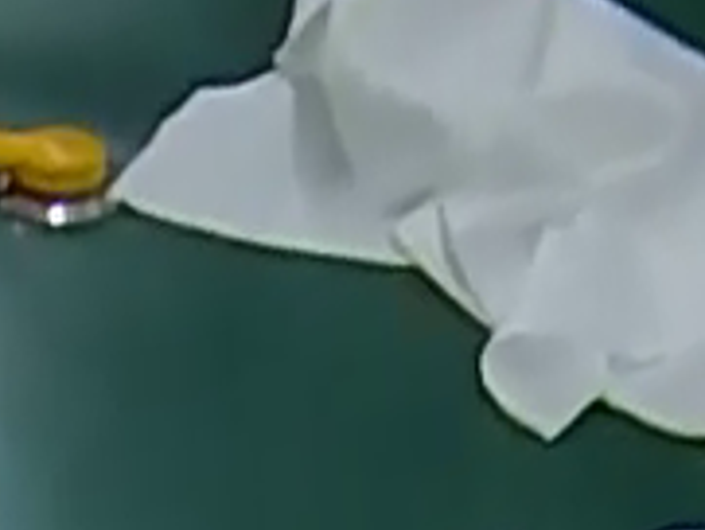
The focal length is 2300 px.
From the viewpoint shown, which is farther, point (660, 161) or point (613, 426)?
point (660, 161)

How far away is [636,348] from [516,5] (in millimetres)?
69

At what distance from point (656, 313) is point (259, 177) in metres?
0.088

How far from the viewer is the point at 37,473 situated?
1.075ft

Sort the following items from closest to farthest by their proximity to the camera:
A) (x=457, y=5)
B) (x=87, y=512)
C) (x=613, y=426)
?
(x=87, y=512) → (x=613, y=426) → (x=457, y=5)

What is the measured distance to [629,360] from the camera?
0.382m

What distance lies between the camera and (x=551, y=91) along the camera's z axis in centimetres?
41.3

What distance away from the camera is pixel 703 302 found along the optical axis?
1.274 feet

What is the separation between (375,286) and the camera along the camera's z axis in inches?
15.50

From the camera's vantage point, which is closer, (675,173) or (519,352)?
(519,352)

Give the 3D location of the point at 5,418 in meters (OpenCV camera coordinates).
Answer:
(-0.050, 0.022, 0.335)

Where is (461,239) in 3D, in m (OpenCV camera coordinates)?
(0.019, -0.004, 0.406)

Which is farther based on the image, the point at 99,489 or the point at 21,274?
the point at 21,274

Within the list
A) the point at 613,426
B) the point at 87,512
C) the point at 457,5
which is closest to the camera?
the point at 87,512

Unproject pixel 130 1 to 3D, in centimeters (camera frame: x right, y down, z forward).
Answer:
(-5.0, -5.9, 51.3)

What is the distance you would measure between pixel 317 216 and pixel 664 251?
69 millimetres

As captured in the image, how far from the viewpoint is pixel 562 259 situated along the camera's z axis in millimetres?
407

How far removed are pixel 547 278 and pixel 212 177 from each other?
7.5cm

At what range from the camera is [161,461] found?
33.7 centimetres

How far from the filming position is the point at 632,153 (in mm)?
419

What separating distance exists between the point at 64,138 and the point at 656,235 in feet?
0.347

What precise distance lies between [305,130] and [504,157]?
4.4 cm

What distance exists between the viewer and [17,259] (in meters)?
0.393
